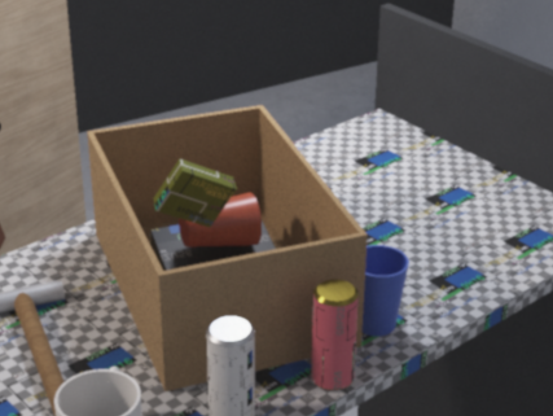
Prompt: Q: distance between the surface at 479,68 and the box near 194,193?
Response: 61 cm

Prompt: How far apart are the surface at 547,414 and the can near 231,373 in real space, point to point?
Response: 90 cm

Prompt: Find out if the can near 231,373 is farther than 52 cm from the camera
True or false?
Response: true

Prompt: What's the depth to the surface at 547,401?
Response: 199 cm

Prompt: What distance is the surface at 73,135 from the camera at?
Response: 256 cm

